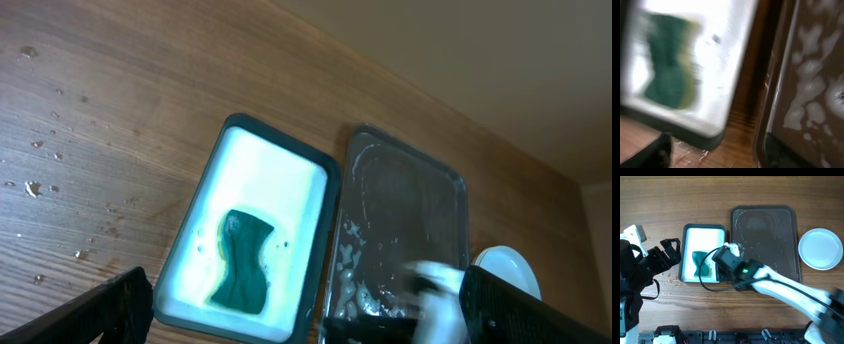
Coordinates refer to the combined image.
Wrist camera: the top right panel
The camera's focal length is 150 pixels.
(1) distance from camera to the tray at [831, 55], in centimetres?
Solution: 16.7 centimeters.
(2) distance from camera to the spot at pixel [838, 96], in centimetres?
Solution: 16.7 centimeters.
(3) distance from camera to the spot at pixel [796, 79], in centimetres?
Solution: 17.4 centimeters.
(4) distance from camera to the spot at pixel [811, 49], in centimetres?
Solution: 17.1 centimeters.
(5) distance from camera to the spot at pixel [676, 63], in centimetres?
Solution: 19.3 centimeters.
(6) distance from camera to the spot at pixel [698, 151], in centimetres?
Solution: 20.2 centimeters.
